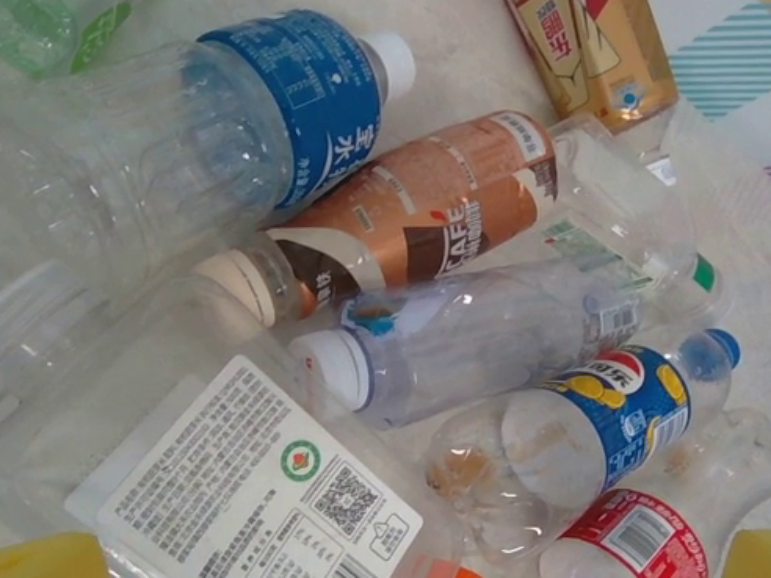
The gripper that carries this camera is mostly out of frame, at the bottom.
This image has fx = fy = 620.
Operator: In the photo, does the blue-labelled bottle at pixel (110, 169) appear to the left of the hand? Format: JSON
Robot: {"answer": true}
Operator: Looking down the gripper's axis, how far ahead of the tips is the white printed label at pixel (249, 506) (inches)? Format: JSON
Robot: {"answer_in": 3}
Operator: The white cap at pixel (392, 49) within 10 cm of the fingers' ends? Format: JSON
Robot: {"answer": false}
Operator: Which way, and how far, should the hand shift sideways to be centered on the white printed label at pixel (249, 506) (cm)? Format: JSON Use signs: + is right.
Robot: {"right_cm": -5}
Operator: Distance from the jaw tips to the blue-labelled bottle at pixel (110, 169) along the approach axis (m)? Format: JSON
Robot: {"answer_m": 0.11}
